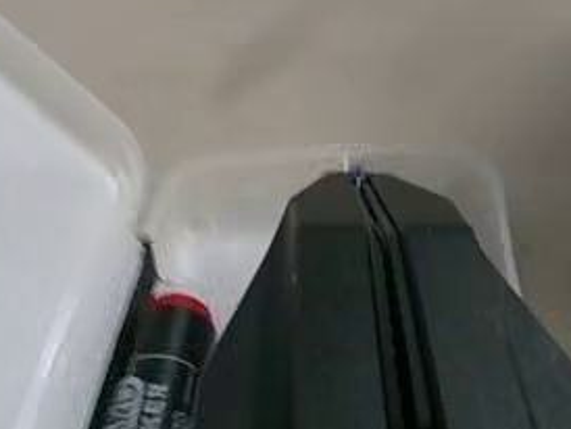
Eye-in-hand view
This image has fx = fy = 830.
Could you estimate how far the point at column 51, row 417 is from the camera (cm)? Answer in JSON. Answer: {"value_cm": 16.3}
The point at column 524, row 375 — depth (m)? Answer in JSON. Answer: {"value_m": 0.065}
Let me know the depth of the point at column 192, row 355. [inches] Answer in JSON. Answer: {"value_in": 6.8}
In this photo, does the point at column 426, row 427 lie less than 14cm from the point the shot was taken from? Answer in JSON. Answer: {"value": true}
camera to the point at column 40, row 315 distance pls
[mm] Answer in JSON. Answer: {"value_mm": 176}
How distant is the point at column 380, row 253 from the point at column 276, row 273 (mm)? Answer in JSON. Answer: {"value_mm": 10}
